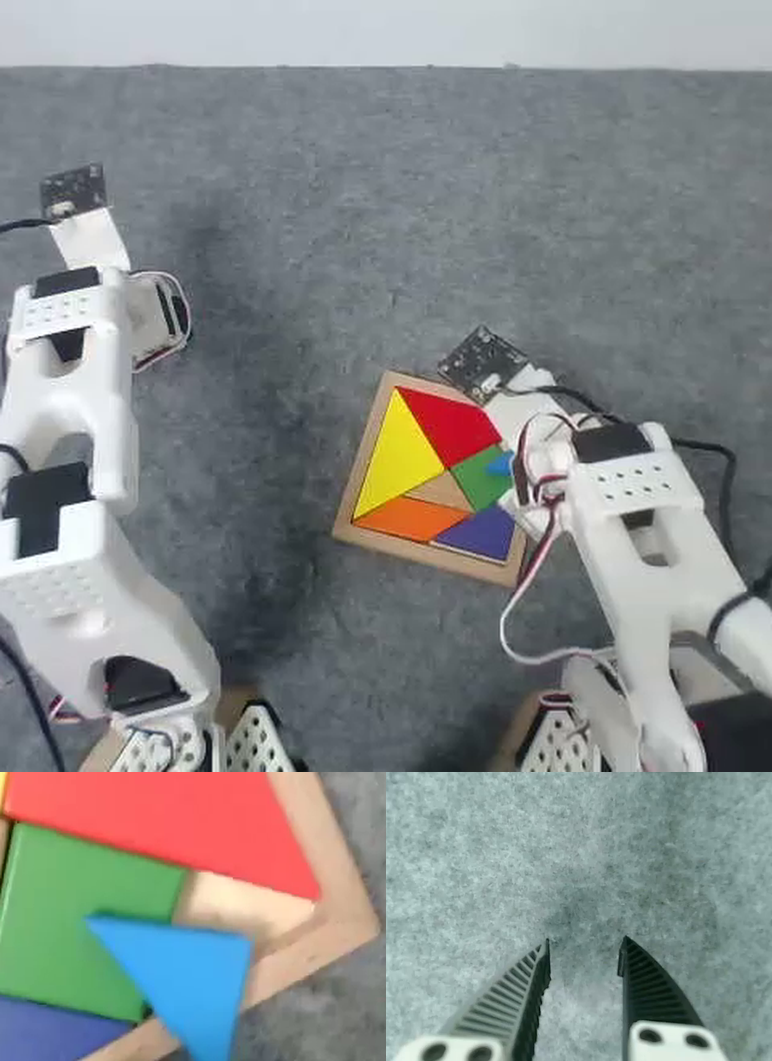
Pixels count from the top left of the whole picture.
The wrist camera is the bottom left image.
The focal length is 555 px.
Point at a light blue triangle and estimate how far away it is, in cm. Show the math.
Pixel: (185, 982)
Endpoints: (150, 1005), (238, 933)
Size in pixels = √((238 - 150)² + (1005 - 933)²) = 114 px
Actual size ≈ 2.4 cm
Distance from the camera = focal length · actual size / size in pixels = 555 · 2.4 / 114 = 11.7 cm
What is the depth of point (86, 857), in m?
0.117
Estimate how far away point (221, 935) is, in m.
0.120
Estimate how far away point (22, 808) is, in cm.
11.4
